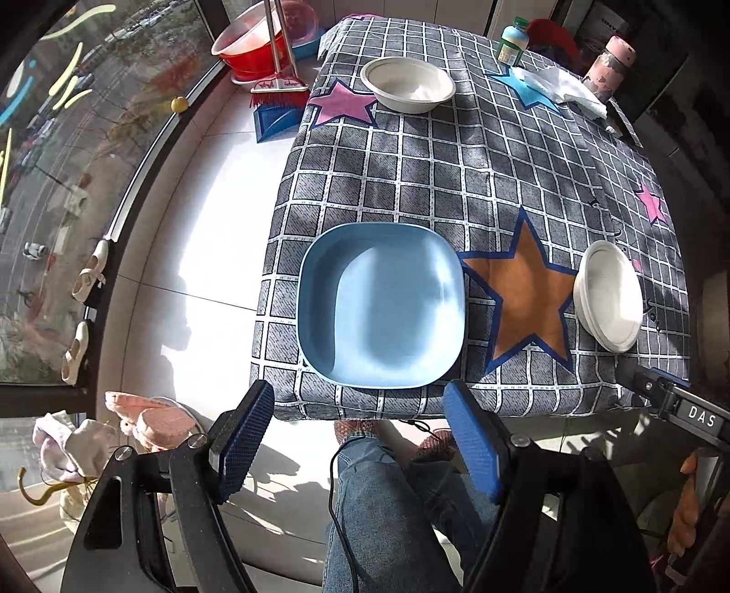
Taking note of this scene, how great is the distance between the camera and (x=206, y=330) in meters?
0.835

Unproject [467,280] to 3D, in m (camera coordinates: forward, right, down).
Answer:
(0.272, 0.112, -0.032)

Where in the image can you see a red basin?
(256, 44)

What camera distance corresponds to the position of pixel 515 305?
0.869ft

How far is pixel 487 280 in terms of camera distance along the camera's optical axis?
0.886 ft

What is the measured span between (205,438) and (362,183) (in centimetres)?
29.1

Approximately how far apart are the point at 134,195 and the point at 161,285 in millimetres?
372

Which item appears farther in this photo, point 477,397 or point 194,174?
point 194,174

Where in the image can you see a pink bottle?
(612, 68)

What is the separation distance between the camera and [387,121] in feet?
1.019

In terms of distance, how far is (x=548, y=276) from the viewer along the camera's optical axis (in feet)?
0.892

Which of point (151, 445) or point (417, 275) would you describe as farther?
point (151, 445)

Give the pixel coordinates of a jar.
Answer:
(513,41)

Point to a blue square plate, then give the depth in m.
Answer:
(381,305), 0.255 m

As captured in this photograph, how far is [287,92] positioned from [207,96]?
47.1 cm

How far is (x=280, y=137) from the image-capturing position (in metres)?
0.955

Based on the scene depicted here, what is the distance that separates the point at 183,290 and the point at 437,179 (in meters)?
0.916

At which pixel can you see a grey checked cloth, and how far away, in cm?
(456, 182), 29.5 cm

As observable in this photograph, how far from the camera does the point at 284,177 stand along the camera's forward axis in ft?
1.006

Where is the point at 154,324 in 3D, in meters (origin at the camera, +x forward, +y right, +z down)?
(0.847, -0.757, 0.050)

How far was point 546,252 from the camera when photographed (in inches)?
10.88

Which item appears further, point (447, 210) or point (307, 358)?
point (447, 210)
